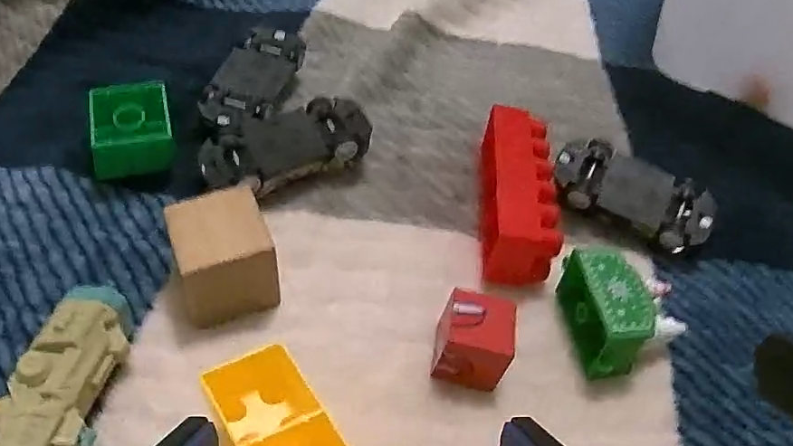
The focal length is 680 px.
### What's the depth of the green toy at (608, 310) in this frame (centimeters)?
19.4 cm

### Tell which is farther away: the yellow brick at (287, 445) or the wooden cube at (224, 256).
The wooden cube

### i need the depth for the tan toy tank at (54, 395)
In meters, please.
0.170 m

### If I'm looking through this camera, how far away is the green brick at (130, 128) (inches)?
9.6 in

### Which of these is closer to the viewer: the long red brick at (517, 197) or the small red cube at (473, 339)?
The small red cube

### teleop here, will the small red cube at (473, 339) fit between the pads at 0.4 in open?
No

